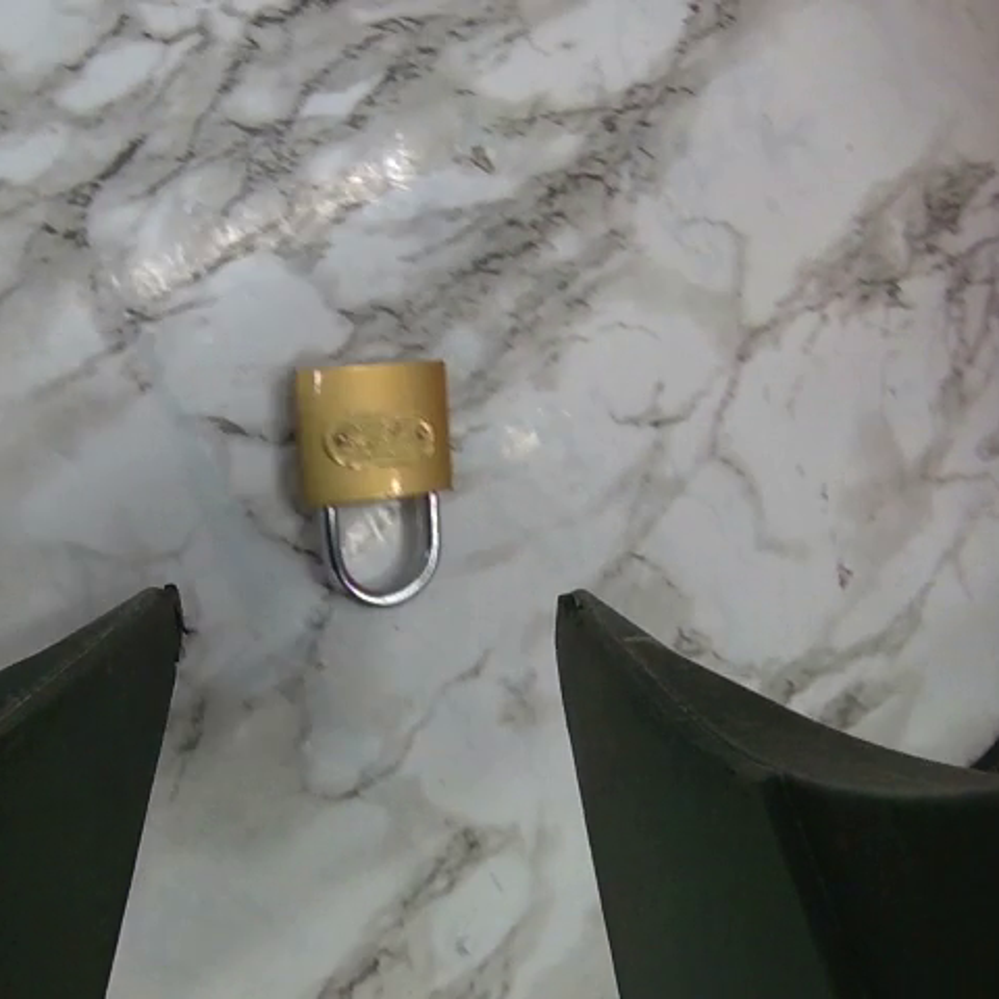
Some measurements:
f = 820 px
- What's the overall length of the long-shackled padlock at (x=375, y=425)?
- Roughly 5.7cm
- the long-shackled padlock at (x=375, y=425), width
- Roughly 3.5cm
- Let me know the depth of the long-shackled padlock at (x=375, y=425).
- Roughly 18.5cm
